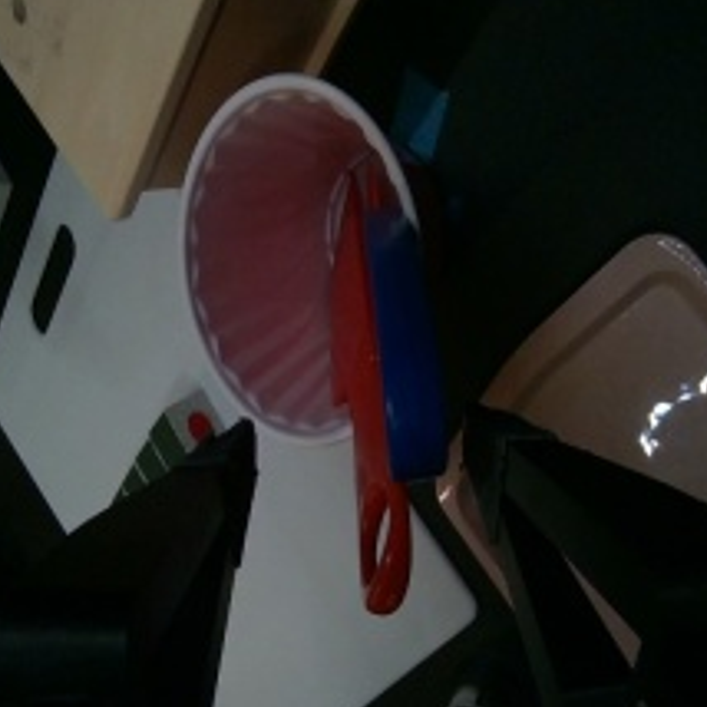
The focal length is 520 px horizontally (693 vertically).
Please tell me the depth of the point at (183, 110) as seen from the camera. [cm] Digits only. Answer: 21.1
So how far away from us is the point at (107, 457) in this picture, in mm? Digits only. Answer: 411
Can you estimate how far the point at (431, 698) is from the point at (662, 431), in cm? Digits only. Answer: 18.5
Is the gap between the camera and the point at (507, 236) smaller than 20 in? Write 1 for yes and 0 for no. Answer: 1
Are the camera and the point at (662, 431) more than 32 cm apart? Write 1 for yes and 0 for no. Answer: 0
